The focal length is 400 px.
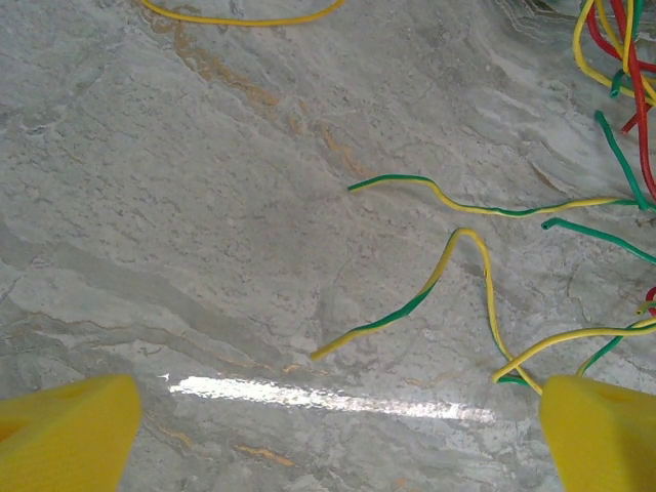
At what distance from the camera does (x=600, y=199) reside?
0.644ft

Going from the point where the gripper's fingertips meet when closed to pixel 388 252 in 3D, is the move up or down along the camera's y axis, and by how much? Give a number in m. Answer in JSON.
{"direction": "up", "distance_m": 0.032}

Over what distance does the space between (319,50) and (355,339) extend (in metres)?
0.130

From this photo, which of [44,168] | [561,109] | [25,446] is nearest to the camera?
[25,446]

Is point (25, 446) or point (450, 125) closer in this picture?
point (25, 446)

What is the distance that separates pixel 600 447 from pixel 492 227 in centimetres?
12.8

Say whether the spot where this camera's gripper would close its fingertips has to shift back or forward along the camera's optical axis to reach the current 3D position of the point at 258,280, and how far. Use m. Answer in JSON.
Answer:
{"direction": "forward", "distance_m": 0.085}

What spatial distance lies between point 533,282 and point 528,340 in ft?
0.095

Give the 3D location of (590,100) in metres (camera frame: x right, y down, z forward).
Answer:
(0.126, -0.071, 0.194)

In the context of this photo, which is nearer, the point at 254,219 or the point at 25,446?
the point at 25,446

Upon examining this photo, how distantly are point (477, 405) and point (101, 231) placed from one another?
19.0cm

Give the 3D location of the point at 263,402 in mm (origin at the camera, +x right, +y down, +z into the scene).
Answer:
(-31, 71, 182)

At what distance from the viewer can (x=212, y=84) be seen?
0.171 m

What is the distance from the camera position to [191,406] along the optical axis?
178mm

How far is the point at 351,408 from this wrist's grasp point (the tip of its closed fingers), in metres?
0.103

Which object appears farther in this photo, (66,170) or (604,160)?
(604,160)

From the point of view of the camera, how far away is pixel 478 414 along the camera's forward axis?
196 mm

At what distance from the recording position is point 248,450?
0.598 ft

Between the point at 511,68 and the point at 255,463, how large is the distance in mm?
219

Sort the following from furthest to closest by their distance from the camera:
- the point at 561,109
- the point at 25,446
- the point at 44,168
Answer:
the point at 561,109
the point at 44,168
the point at 25,446

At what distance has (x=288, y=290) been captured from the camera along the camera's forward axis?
180mm

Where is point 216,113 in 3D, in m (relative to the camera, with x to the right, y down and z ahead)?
(-0.050, -0.057, 0.172)

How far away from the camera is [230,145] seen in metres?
0.173

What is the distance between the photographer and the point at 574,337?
198mm

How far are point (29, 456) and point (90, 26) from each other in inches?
6.57

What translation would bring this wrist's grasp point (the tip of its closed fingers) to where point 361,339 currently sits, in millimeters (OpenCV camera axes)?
(12, 8, 93)

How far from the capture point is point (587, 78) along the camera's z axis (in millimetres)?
193
